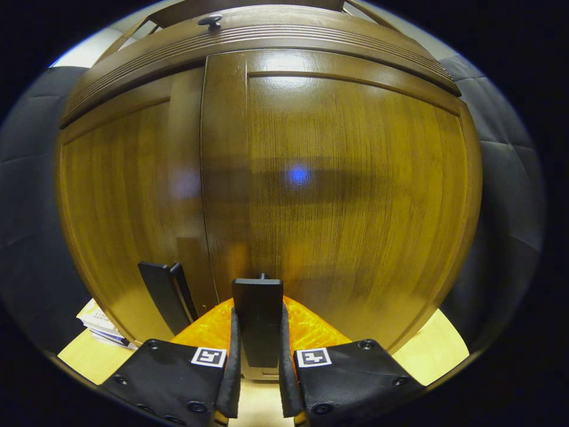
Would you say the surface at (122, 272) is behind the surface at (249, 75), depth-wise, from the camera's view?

yes

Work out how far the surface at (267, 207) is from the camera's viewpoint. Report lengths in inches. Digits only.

5

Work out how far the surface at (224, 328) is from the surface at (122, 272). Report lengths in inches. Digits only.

6

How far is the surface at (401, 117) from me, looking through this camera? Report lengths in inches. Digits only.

4

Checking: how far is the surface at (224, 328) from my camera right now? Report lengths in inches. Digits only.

3

